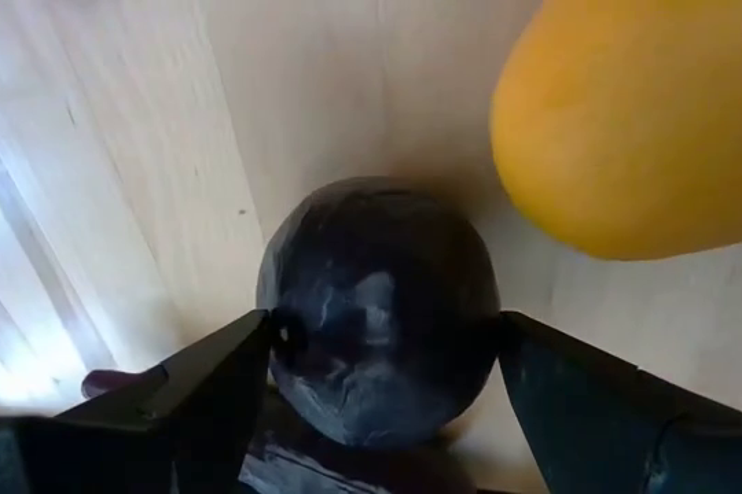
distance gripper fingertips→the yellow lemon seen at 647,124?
roughly 6.7 cm
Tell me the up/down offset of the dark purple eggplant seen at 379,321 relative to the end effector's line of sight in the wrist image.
up: 1.2 cm
